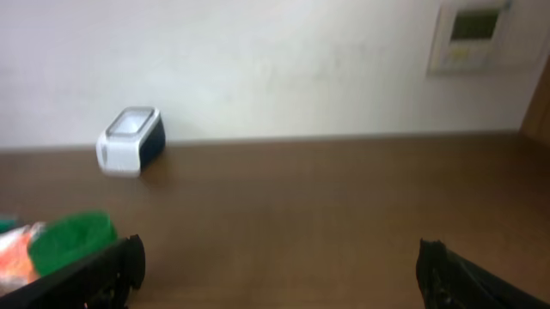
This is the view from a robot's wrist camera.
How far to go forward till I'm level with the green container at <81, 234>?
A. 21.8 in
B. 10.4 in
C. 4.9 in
C
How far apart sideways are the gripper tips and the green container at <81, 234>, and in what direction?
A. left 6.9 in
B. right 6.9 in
A
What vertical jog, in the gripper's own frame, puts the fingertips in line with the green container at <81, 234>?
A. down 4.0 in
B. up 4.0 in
A
